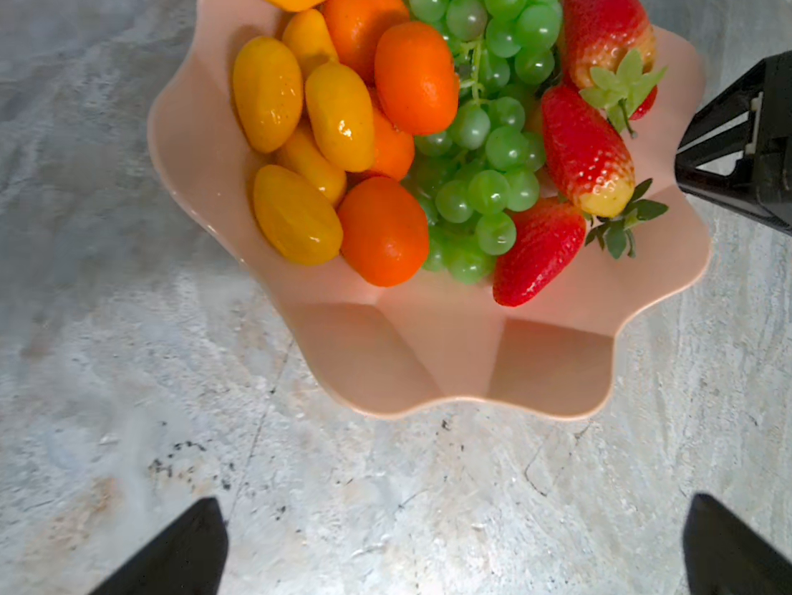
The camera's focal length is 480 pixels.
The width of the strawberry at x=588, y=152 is 3.5 cm.
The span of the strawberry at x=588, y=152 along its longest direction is 5.3 cm.
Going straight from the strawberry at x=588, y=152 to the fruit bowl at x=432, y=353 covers 10.5 cm.
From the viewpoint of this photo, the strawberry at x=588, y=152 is 21.2 cm away.
